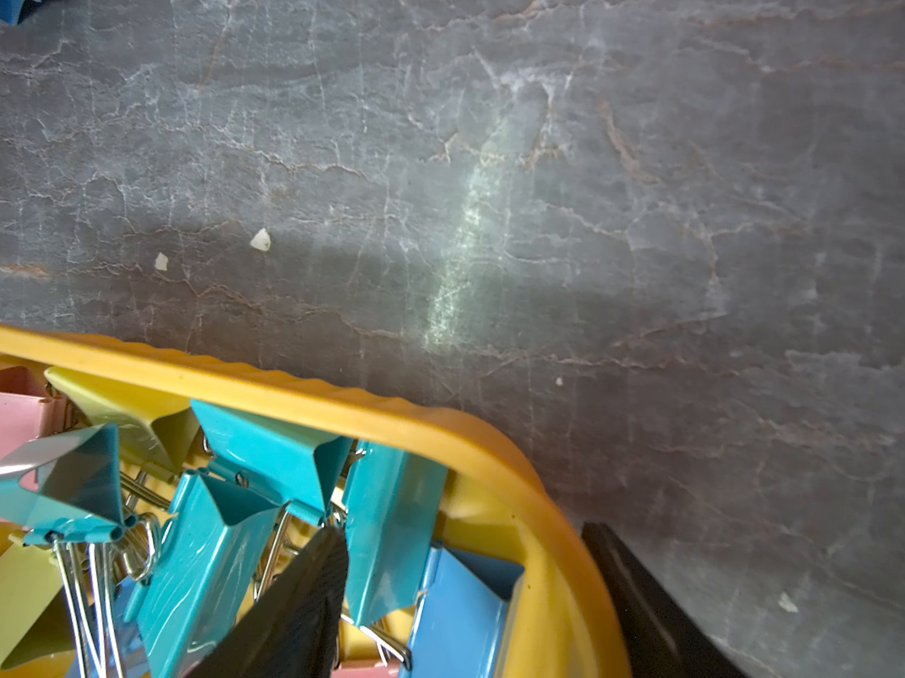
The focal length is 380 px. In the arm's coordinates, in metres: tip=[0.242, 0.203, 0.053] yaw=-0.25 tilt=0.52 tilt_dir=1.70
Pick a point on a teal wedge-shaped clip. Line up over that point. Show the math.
Teal wedge-shaped clip: pixel (51, 488)
Going straight down, the gripper lands at: (479, 501)
Gap right in the picture ~ -0.121 m
Gap up in the picture ~ 0.008 m
Picture right, in the arm's axes = (cos(yaw), sin(yaw)) = (cos(-0.25), sin(-0.25)) = (0.969, -0.247)
Picture up, in the arm's axes = (-sin(yaw), cos(yaw)) = (0.247, 0.969)
Move = gap right * picture right + gap up * picture up = -0.121 * (0.969, -0.247) + 0.008 * (0.247, 0.969) = (-0.115, 0.038) m
New position = tip + move = (0.242, 0.203) + (-0.115, 0.038) = (0.127, 0.241) m
Length of the move = sqrt((-0.115)**2 + 0.038**2) = 0.121 m
Lined up to begin with (within 0.02 m)? 0.121 >= 0.02, so no
